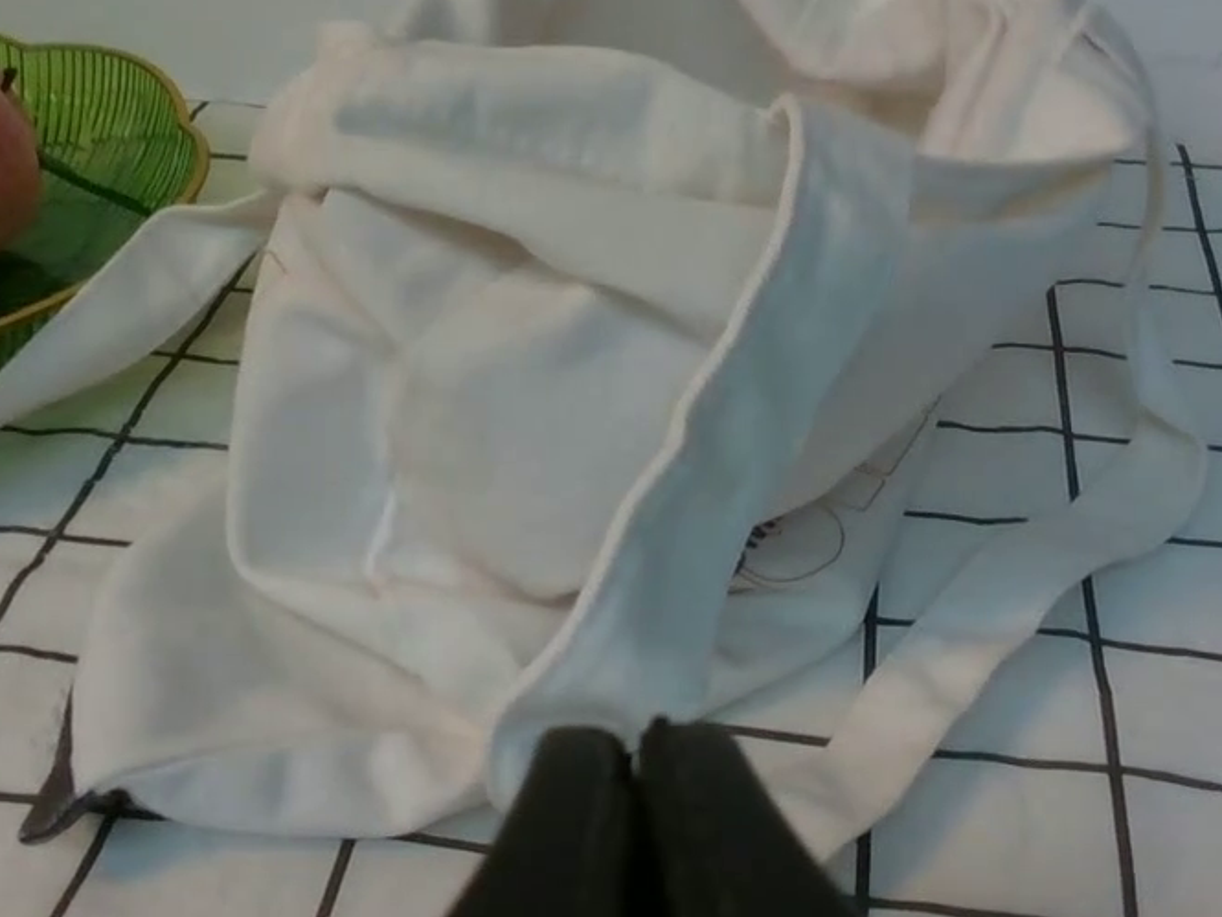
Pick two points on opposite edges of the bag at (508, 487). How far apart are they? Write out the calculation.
Real size: about 27.6 cm
Opposite edges: (74, 782), (1137, 61)
Size in pixels = sqrt((1137 - 74)^2 + (782 - 61)^2) = 1284 px
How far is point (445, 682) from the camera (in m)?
0.342
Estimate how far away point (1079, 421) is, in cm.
42.7
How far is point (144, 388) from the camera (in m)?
0.451
